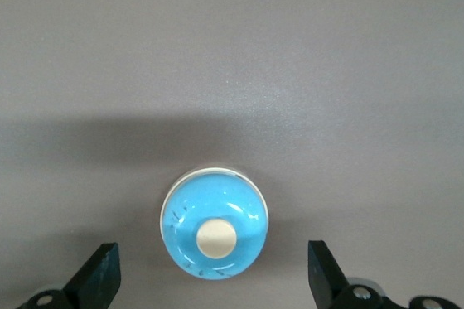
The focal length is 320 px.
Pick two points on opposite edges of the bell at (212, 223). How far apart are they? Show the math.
Physical span ≈ 5.9 cm
Edge pixels: (160, 223), (268, 223)
Span in the image = 268 - 160 = 108 px
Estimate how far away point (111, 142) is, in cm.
19.4
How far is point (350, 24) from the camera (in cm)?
20.2
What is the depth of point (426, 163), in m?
0.209
